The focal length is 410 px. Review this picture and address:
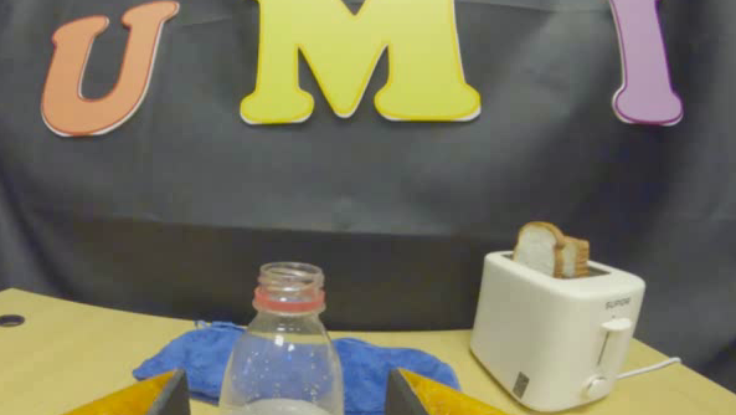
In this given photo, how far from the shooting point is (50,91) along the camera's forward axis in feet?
2.02

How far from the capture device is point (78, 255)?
0.62 m

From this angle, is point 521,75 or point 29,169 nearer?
point 521,75

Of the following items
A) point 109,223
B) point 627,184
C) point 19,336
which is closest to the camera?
point 19,336

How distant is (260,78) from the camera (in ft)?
1.91

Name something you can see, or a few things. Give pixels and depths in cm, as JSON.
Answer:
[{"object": "blue cloth", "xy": [194, 360], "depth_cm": 39.2}, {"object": "white toaster", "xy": [552, 329], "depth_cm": 35.8}]

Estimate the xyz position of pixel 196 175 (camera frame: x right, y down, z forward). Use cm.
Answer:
(-27.3, -5.8, 59.5)

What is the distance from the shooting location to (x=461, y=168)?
554 millimetres

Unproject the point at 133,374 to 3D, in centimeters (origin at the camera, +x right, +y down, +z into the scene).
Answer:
(-24.5, 21.1, 34.1)

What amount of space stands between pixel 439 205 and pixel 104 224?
582mm

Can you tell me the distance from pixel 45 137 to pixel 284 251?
58.9cm

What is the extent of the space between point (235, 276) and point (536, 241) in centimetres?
45.2

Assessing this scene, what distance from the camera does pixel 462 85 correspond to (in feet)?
1.77

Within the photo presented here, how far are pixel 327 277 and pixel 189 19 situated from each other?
57.5 cm

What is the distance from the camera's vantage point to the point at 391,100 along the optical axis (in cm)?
55.7

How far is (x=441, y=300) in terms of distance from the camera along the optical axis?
23.72 inches

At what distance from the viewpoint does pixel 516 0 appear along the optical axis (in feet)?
1.69
